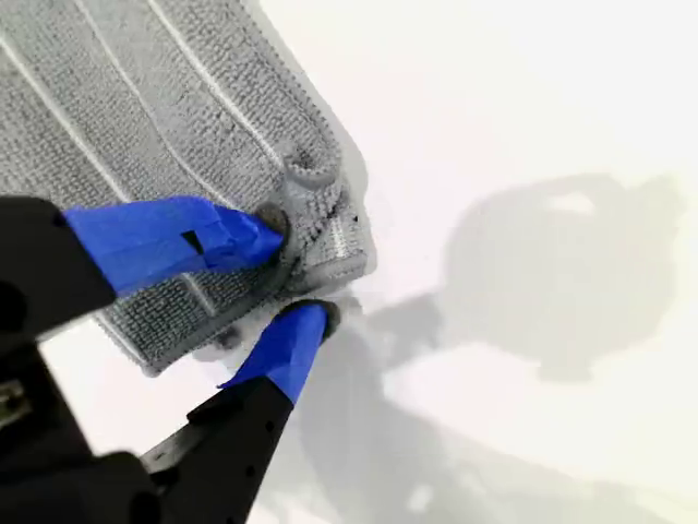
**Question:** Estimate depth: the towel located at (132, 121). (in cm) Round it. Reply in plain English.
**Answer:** From where the picture was taken, the towel located at (132, 121) is about 16 centimeters away.

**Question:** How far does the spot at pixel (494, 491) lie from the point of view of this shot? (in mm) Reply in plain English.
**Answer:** Looking through the camera, the spot at pixel (494, 491) is about 171 millimeters away.

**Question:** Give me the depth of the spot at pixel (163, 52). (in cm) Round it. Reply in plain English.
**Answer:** In this image, the depth of the spot at pixel (163, 52) is roughly 15 centimeters.

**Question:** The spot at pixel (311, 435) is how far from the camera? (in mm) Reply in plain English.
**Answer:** From the viewpoint of this photo, the spot at pixel (311, 435) is 181 millimeters away.

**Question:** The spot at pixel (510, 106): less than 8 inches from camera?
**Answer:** yes

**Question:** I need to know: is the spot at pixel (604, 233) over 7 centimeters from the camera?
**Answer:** yes

